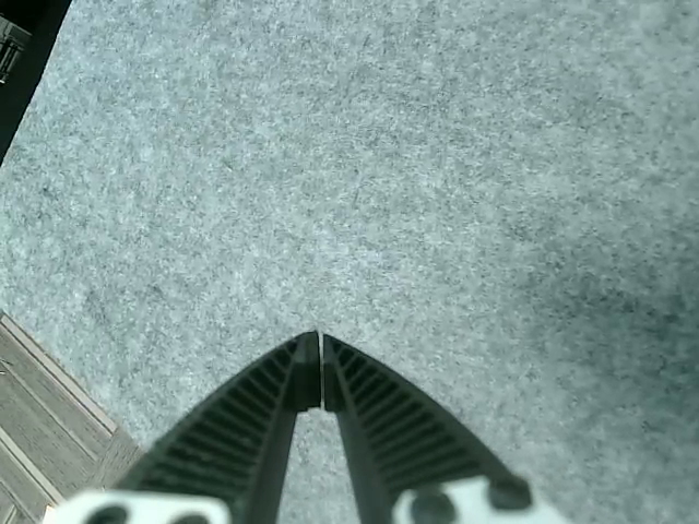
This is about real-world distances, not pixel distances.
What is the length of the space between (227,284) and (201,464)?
18.2cm

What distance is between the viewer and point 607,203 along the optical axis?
0.665ft

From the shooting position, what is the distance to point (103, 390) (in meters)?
0.283

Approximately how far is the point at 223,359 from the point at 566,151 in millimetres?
192

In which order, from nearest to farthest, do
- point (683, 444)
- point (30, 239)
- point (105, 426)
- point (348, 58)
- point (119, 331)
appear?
point (683, 444), point (348, 58), point (119, 331), point (30, 239), point (105, 426)

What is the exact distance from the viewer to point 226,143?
0.883 feet

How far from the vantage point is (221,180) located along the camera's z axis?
10.57 inches

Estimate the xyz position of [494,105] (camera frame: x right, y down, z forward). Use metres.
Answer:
(0.066, -0.071, 0.222)

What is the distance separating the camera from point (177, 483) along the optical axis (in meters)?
0.081

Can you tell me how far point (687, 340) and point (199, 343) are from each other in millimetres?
223

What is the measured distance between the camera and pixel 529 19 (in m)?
0.219

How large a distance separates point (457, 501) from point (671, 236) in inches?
6.66

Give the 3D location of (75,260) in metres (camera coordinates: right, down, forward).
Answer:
(-0.164, -0.002, 0.298)

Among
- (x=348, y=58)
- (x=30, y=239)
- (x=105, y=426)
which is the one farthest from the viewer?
(x=105, y=426)

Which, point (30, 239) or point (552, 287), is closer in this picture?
point (552, 287)

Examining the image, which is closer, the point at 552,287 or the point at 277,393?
the point at 277,393

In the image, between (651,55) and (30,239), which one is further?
(30,239)

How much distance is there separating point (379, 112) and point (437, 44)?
1.60 inches

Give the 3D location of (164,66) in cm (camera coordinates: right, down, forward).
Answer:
(-10.6, -11.5, 28.8)

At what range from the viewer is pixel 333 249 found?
0.243 metres

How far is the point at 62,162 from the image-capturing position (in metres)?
0.309

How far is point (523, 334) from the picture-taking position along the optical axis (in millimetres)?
210

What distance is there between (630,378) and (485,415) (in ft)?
0.192
